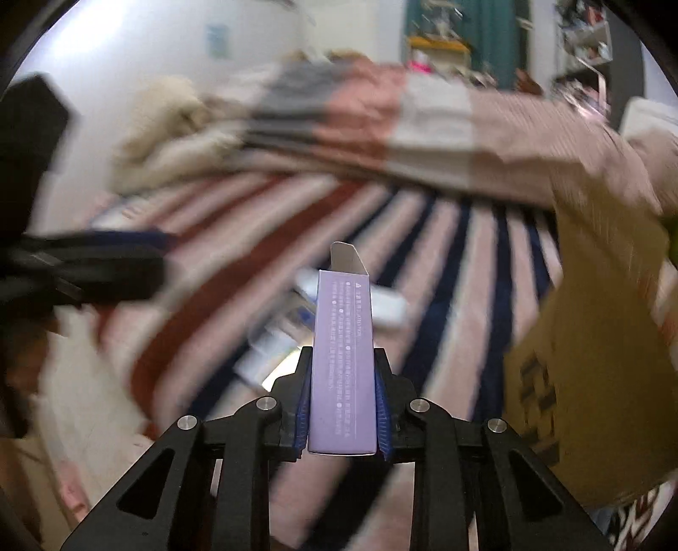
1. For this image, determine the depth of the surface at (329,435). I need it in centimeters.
Around 8.1 centimeters.
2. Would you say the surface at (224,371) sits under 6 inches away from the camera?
No.
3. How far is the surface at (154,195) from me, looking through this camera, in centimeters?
Around 50.6 centimeters.
